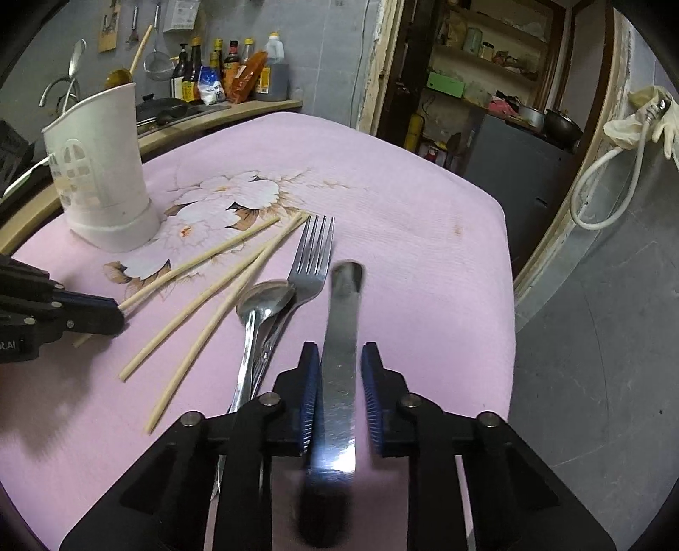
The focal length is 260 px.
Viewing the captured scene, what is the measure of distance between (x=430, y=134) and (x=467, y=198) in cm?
171.7

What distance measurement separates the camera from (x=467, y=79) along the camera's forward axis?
1.263 m

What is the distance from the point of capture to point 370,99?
64.5 cm

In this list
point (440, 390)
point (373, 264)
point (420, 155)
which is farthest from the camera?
point (420, 155)

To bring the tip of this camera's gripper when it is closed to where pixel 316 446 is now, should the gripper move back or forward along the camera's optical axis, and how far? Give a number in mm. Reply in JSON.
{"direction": "back", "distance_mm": 31}

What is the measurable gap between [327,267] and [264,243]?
0.187ft

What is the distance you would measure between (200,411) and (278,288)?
8.4 cm

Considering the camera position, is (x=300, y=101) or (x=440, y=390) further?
(x=300, y=101)

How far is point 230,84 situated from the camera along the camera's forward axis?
2.227 ft

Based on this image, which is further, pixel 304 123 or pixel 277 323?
pixel 304 123

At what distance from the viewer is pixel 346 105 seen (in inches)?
26.79

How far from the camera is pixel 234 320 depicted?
14.1cm

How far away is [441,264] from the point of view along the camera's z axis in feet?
0.629

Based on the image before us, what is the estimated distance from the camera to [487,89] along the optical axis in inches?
48.45

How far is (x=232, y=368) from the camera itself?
0.121 meters

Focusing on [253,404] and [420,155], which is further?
[420,155]

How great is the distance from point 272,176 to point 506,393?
28.3cm

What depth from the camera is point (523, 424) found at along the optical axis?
55.4 cm

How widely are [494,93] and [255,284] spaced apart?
2074mm

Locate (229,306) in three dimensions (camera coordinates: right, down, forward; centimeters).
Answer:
(-6.5, 1.4, 14.8)

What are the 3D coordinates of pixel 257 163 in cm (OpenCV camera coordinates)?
(-9.5, -14.4, 28.2)

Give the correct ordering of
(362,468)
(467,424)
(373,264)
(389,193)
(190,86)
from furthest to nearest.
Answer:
(190,86) > (389,193) > (373,264) > (362,468) > (467,424)

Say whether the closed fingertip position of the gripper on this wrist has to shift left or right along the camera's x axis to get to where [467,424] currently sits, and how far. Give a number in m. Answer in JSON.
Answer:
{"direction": "right", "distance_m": 0.041}

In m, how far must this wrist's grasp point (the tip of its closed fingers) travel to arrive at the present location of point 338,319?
0.022

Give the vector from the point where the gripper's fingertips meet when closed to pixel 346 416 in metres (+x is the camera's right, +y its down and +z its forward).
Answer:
(0.003, 0.025, -0.020)

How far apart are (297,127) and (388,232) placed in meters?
0.307

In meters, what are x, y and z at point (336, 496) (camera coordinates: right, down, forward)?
(0.000, 0.090, 0.083)
